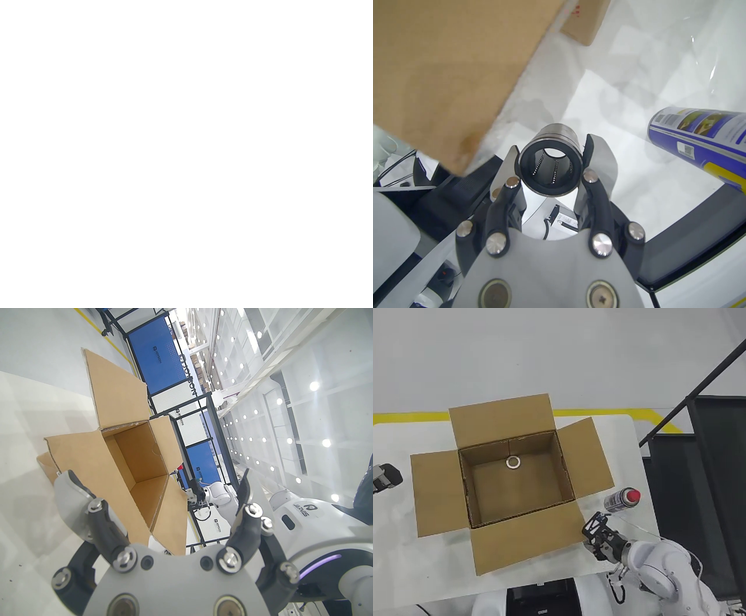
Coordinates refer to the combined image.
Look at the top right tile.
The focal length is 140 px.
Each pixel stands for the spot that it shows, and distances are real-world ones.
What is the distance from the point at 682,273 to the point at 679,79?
78.9 centimetres

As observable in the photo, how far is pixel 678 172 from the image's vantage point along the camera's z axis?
0.234 metres

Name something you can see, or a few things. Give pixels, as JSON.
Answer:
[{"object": "dark metal cylinder bearing", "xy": [550, 164]}]

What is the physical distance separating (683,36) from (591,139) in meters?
0.229

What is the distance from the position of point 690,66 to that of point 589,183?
0.253 m

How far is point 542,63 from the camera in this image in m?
0.211

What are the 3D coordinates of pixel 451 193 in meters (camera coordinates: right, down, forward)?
(-0.415, 0.186, 0.541)

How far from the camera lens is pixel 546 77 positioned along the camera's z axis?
0.217 metres

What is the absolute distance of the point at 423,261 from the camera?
23.2 centimetres

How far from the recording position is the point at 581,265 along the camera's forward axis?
5.1 centimetres

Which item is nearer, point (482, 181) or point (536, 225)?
point (482, 181)

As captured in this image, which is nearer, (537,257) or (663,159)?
(537,257)

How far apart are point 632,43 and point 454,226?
702 millimetres

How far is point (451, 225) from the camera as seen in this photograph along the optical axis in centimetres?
47.1

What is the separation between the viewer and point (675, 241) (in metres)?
0.479

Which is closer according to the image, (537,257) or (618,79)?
(537,257)

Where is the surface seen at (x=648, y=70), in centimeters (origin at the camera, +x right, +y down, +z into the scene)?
(14.0, -11.4, 19.6)

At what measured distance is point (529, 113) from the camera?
0.781 ft
